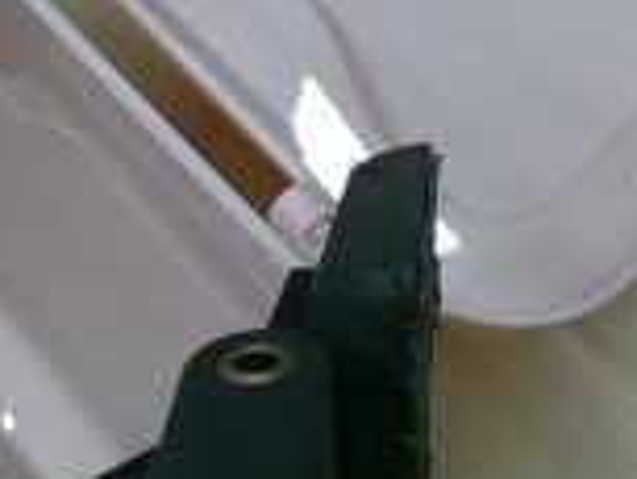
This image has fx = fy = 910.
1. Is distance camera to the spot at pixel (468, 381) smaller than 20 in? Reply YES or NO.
YES
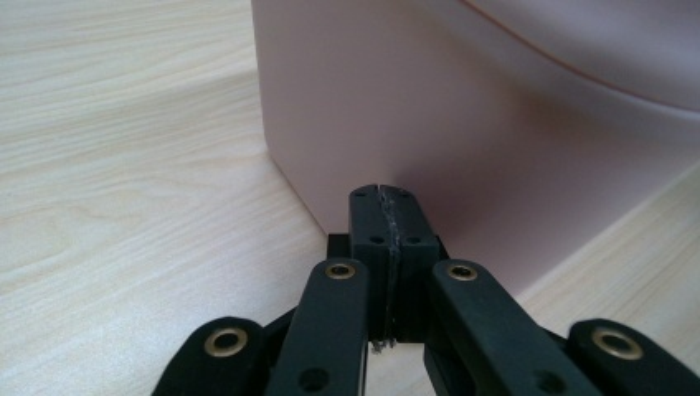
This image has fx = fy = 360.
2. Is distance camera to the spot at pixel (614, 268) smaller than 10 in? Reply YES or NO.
YES
